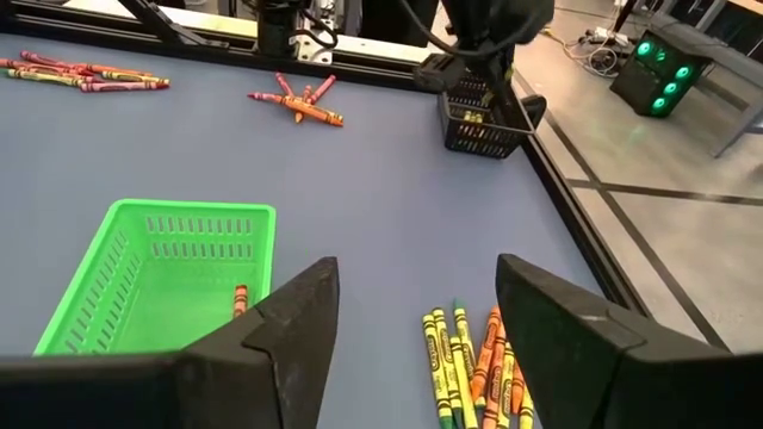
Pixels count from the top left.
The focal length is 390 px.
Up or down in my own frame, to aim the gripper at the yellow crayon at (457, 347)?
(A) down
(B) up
A
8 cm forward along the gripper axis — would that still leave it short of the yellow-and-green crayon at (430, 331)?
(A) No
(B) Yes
B
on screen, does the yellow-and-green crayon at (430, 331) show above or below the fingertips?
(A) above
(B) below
B
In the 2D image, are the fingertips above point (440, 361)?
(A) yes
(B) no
A
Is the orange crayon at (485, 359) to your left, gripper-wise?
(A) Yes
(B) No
B
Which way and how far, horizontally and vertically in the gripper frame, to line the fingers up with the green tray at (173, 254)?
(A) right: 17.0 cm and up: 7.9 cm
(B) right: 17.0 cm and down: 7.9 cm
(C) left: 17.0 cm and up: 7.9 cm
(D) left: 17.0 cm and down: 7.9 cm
D
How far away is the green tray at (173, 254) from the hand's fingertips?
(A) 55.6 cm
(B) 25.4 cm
B
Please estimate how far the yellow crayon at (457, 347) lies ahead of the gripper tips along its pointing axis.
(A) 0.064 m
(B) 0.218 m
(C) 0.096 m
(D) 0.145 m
D
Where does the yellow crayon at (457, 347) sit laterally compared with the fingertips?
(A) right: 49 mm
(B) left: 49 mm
A
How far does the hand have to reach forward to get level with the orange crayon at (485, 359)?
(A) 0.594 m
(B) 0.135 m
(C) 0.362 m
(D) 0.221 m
B
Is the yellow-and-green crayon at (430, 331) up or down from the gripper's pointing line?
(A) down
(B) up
A
